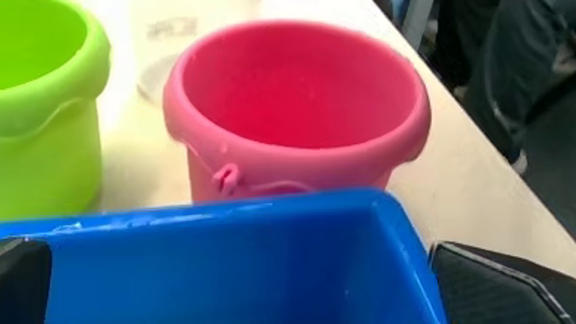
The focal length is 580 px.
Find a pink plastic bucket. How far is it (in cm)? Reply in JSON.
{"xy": [298, 108], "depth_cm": 29.6}
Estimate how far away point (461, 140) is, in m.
0.36
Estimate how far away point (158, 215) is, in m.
0.20
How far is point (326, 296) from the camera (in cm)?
22.4
